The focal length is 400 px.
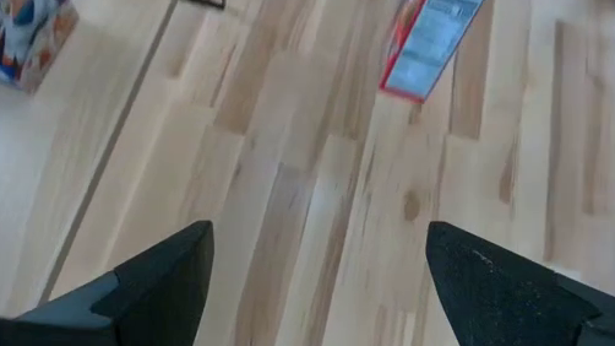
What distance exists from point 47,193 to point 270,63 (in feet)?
0.96

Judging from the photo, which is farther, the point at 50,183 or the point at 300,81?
the point at 300,81

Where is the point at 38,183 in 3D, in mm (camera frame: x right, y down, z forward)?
(-176, 7, 251)

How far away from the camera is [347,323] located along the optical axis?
1.308ft

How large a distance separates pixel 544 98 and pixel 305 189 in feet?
1.10

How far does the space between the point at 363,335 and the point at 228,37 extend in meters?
0.37

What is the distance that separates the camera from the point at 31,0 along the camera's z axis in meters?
0.23

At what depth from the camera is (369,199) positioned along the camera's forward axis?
44.0 centimetres

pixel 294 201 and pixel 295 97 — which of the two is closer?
pixel 294 201

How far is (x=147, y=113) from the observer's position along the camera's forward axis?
430 millimetres

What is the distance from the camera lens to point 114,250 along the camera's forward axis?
15.11 inches

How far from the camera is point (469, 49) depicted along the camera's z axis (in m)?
0.52

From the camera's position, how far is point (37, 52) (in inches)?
10.07

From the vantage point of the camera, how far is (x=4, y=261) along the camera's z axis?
234 millimetres

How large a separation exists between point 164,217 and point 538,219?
415 mm

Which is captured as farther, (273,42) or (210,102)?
(273,42)

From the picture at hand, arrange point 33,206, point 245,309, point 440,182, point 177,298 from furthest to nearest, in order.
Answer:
point 440,182 > point 245,309 > point 33,206 > point 177,298

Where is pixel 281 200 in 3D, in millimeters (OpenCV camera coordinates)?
(-29, 29, 425)

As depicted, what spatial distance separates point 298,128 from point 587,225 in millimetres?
353

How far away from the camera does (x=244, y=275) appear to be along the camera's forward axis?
0.40 metres

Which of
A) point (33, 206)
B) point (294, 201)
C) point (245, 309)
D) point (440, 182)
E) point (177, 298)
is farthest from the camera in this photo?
point (440, 182)

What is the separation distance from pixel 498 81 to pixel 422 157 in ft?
0.51

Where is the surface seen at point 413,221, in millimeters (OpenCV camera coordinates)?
(115, 53, 440)
